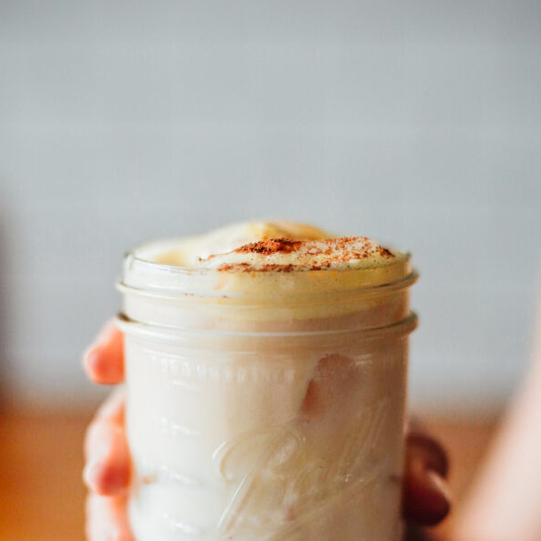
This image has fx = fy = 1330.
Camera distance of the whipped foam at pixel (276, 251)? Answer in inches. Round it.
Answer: around 15 inches
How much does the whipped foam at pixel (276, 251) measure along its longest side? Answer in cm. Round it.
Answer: around 7 centimeters
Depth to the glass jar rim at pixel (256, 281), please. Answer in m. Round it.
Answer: around 0.37 meters
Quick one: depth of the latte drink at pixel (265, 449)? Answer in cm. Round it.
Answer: around 39 centimeters
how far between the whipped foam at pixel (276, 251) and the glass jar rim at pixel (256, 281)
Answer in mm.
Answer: around 15 millimeters
